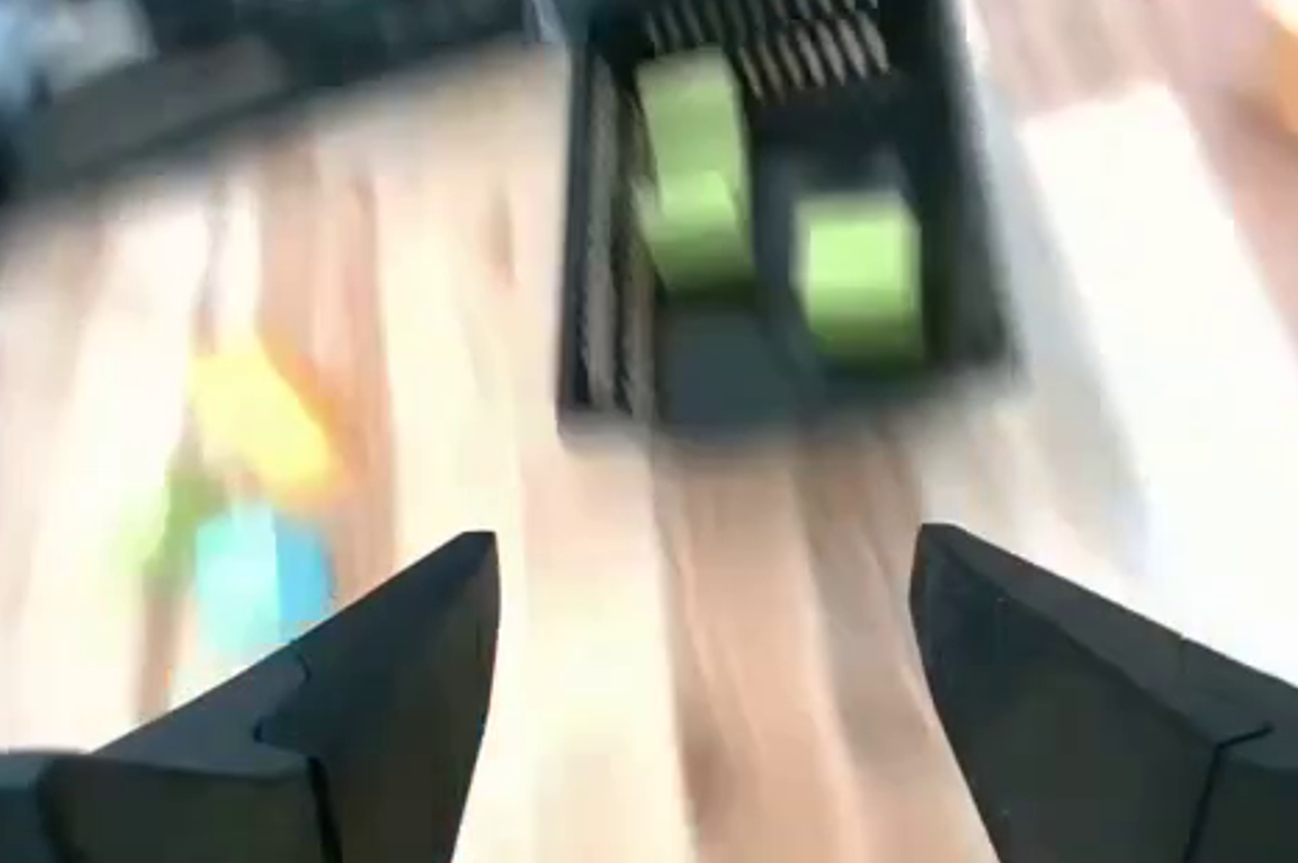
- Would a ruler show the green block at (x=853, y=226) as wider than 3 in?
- No.
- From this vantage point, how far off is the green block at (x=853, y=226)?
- 24.3 cm.
